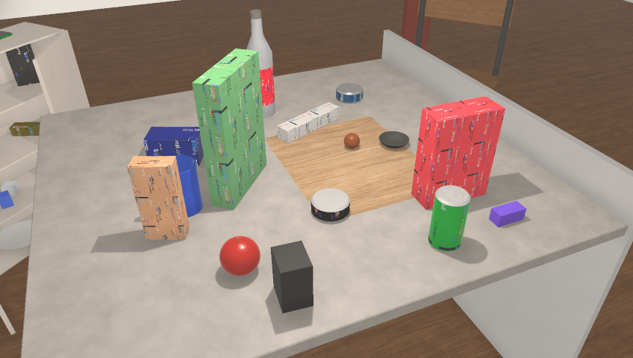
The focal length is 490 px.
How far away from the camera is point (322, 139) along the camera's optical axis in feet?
4.430

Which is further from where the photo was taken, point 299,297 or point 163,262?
point 163,262

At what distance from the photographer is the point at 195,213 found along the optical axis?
1.081 metres

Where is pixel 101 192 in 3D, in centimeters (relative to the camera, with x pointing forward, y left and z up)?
(115.2, 50.2, -3.2)

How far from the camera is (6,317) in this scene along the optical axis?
63.58 inches

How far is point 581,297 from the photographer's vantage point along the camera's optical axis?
121.5 centimetres

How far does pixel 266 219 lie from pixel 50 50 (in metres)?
1.166

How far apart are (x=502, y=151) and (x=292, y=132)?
1.825ft

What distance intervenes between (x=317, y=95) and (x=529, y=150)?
662mm

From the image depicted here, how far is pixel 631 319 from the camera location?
1.698 m

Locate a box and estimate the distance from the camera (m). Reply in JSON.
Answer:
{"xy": [292, 276], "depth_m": 0.812}

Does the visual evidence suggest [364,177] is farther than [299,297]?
Yes

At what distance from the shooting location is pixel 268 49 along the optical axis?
1365 mm

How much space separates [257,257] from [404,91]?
91.3 cm

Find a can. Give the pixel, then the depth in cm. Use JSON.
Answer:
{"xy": [448, 218], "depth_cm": 92.9}

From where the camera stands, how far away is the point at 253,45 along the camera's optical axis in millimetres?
1348

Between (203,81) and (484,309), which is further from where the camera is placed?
(484,309)

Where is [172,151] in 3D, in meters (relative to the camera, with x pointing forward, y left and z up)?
(1.221, 0.356, 0.069)

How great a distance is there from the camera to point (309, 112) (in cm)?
139.9
